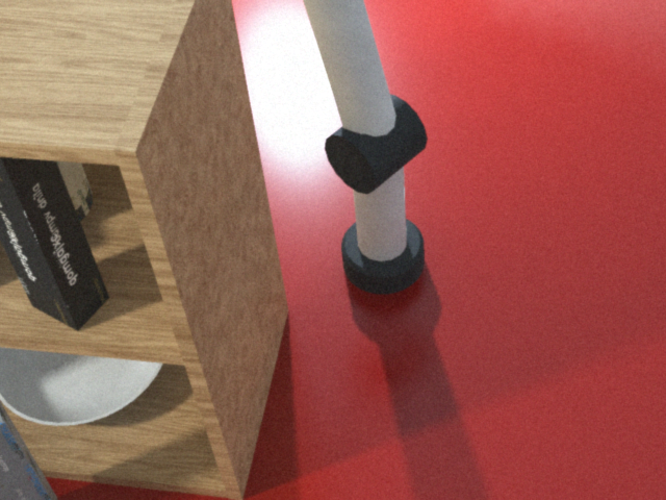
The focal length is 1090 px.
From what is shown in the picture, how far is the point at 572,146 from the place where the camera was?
46.73 inches

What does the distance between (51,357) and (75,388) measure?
45 millimetres

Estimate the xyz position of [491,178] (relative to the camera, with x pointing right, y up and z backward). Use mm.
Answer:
(170, 76, -1166)

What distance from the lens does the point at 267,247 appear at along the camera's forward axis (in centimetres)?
96.6

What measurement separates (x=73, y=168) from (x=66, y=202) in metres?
0.106

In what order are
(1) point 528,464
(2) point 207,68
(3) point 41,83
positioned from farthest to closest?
(1) point 528,464
(2) point 207,68
(3) point 41,83

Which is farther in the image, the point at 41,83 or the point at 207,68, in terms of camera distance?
the point at 207,68

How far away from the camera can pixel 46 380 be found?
1.025 meters

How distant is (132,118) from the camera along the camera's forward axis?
0.638 metres

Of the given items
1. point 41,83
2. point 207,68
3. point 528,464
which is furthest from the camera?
point 528,464

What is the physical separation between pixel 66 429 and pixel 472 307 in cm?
39.7

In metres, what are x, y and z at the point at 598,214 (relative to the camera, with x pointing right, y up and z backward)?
(0.275, 0.037, -1.123)

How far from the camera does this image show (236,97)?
82.3 cm

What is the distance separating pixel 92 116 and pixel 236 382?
0.320m

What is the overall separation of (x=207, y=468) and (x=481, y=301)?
1.013 feet

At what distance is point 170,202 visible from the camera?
0.689m

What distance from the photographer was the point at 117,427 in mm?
992

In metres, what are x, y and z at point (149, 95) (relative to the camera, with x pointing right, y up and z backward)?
(-0.108, 0.091, -0.649)

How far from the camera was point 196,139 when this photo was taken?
73.1cm

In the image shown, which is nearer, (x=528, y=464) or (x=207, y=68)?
(x=207, y=68)

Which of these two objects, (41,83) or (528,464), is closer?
(41,83)

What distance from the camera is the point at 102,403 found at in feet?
3.288

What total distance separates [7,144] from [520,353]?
554 mm
